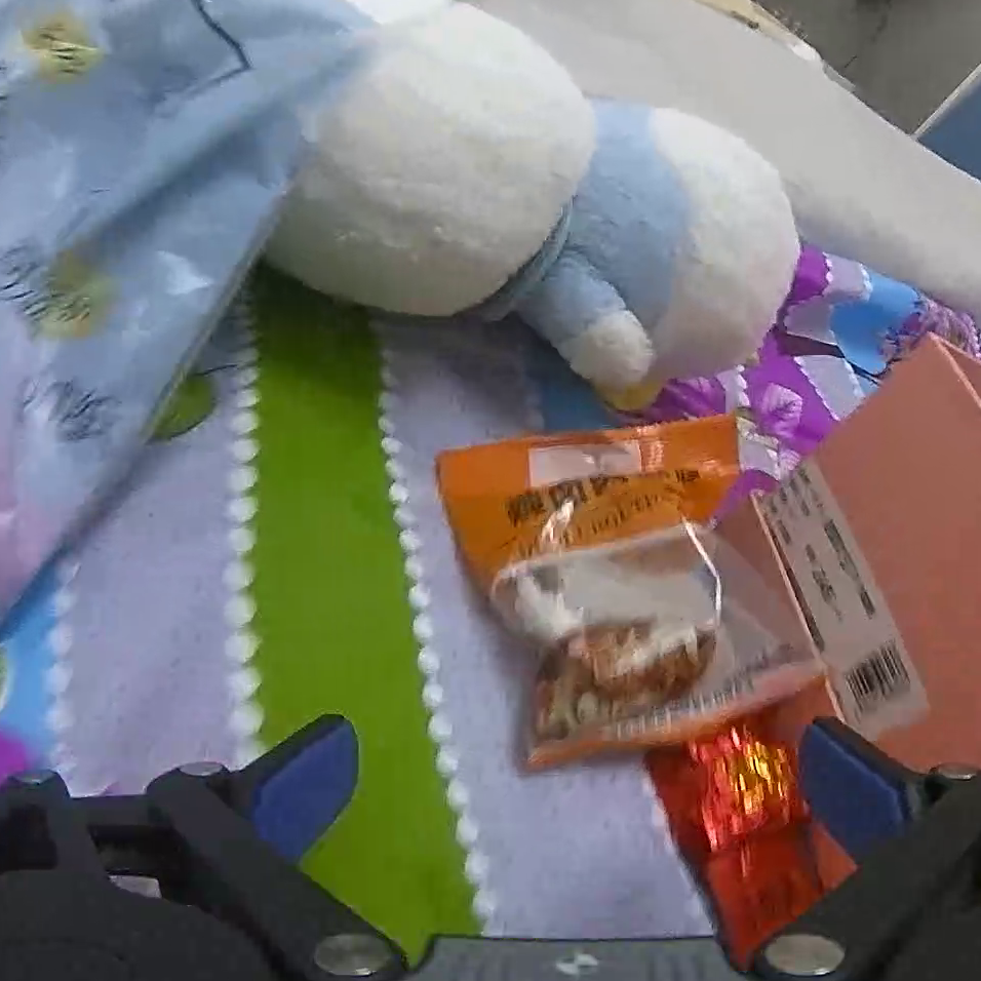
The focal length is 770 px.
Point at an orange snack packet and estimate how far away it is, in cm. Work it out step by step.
Location: (584, 536)
Opposite edges: (582, 433), (683, 740)
Apparent size = √((683 − 582)² + (740 − 433)²) = 323 px
True size ≈ 9.4 cm
Depth = focal length × true size / apparent size = 770 × 9.4 / 323 = 22.4 cm
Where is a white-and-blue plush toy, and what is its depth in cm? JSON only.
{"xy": [465, 179], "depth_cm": 18.6}
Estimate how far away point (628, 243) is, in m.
0.229
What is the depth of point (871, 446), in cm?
22.2
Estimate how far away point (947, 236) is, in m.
0.641
